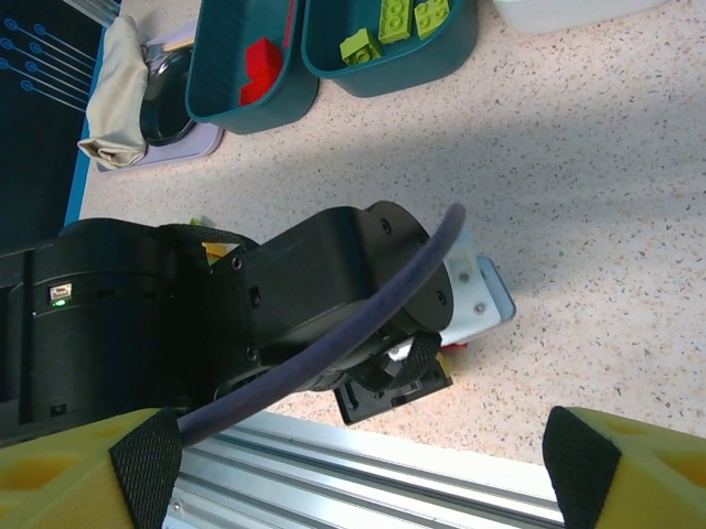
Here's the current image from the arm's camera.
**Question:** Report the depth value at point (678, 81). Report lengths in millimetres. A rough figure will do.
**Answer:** 297

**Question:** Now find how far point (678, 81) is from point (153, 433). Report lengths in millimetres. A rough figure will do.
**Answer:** 377

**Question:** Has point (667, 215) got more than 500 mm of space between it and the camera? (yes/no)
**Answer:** No

